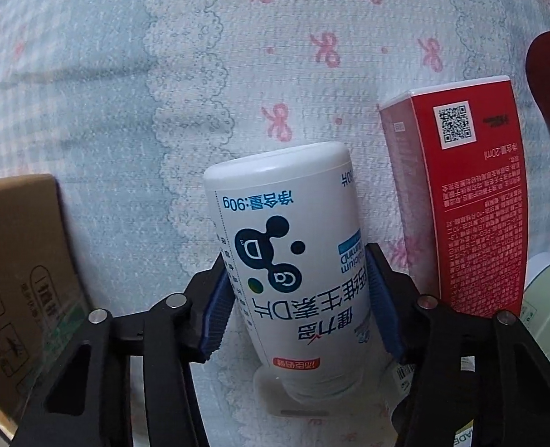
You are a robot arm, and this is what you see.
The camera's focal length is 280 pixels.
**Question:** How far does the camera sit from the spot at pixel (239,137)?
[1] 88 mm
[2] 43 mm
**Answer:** 1

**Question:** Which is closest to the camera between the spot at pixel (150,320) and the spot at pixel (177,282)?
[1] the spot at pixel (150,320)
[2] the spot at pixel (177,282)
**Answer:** 1

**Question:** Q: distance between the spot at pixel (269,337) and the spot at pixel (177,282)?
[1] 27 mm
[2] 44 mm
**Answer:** 2

